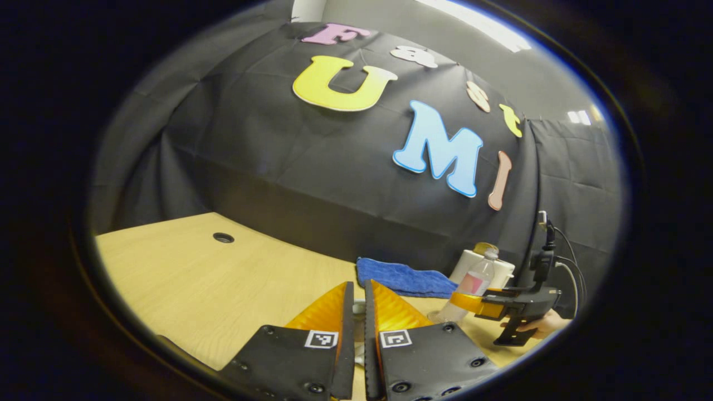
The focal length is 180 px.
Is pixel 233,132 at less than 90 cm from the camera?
yep
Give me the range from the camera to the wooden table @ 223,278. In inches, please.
8.4
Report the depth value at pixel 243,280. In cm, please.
24.1
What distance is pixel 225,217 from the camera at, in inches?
19.0
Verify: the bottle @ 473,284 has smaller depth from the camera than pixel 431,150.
yep
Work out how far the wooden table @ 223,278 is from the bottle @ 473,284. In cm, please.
44.7
